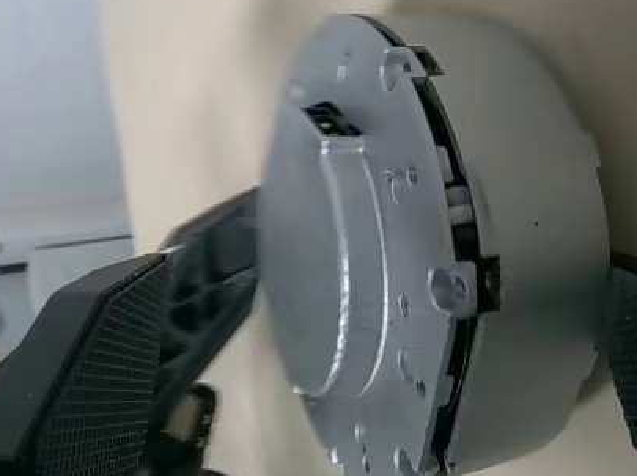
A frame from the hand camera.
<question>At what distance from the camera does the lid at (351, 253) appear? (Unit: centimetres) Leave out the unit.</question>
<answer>10.0</answer>
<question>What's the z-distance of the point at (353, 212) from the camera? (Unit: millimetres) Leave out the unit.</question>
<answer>100</answer>
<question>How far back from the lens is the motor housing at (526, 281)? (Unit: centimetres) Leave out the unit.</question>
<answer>8.6</answer>
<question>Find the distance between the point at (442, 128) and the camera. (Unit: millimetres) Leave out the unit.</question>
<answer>84</answer>
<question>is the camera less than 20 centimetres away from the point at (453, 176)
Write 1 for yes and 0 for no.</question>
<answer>1</answer>
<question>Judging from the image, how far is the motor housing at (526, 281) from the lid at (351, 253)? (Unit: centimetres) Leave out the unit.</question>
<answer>2.7</answer>
